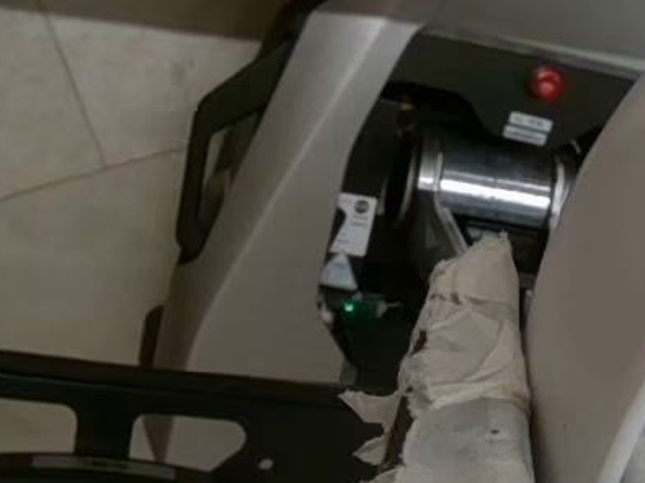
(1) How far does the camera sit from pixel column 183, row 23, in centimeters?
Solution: I'd estimate 115.9 cm.
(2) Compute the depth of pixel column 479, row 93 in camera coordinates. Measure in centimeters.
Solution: About 95.8 cm.
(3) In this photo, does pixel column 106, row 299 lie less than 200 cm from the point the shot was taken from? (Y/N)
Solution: Y
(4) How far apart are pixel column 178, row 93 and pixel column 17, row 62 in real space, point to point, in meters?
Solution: approx 0.163 m
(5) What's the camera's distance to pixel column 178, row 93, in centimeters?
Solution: Roughly 118.5 cm from the viewpoint.
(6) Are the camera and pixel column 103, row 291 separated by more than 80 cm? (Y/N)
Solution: Y
